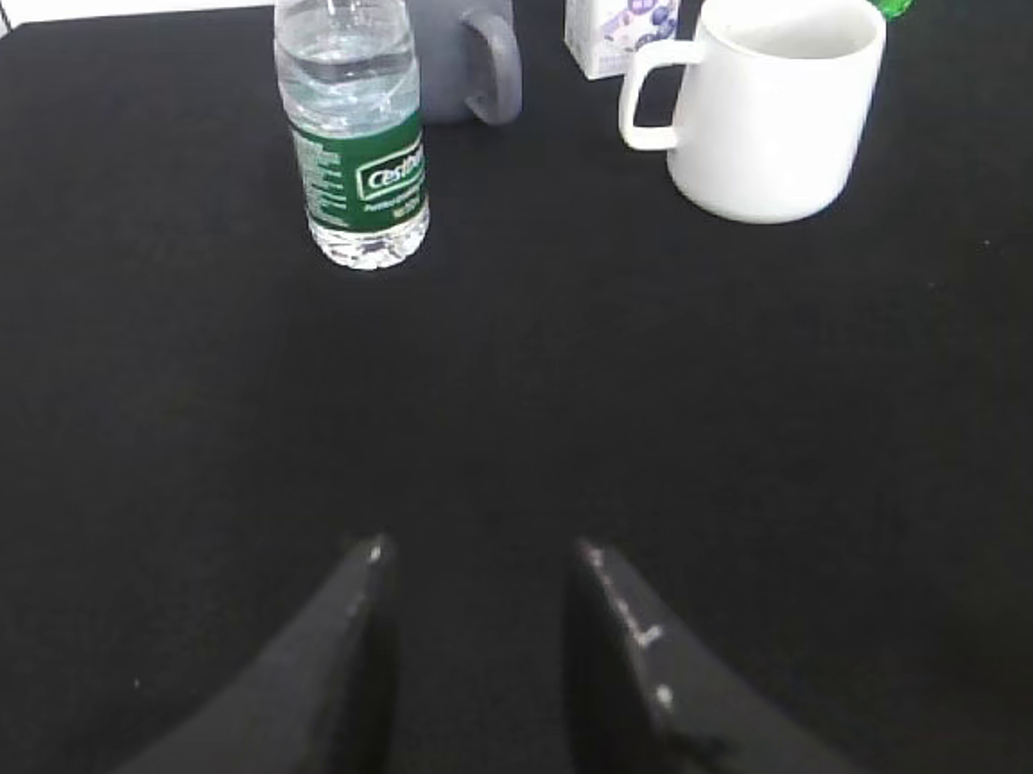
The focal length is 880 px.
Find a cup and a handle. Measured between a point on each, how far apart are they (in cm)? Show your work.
Cup: pixel (804, 43), depth ≈ 43.9 cm
Handle: pixel (497, 101), depth ≈ 45.5 cm
Offset in the image plane ≈ 15.2 cm
Depth offset = 45.5 - 43.9 = 1.6 cm
Total distance = sqrt(offset in the image plane^2 + depth offset^2) = sqrt(15.2^2 + 1.6^2) = 15.3 cm
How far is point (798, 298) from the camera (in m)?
0.396
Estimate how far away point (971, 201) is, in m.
0.439
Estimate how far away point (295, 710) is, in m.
0.074
